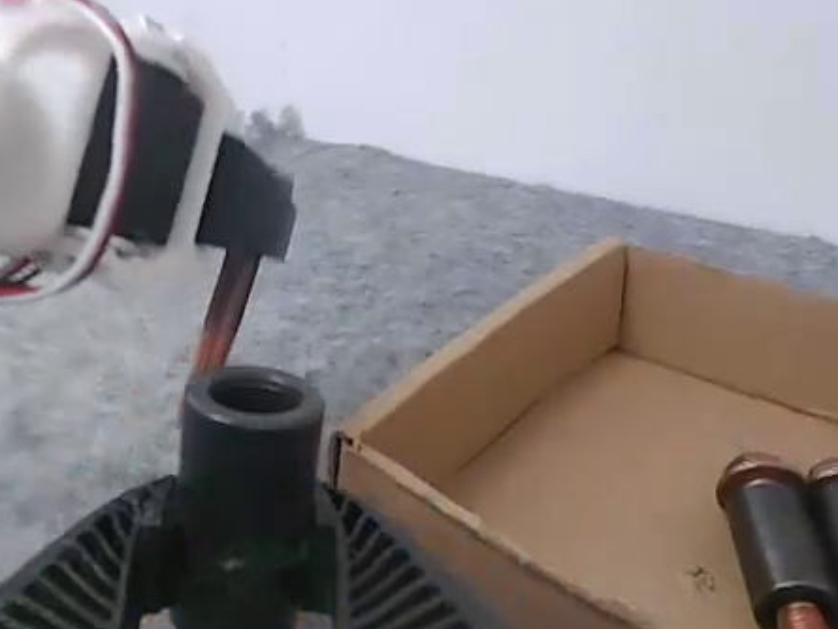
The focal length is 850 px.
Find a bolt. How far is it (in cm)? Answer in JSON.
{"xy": [799, 607], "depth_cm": 18.5}
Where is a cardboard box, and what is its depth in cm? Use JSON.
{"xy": [552, 454], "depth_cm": 24.5}
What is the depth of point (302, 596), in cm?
11.6
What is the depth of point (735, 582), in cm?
20.3
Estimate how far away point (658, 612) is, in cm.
19.6
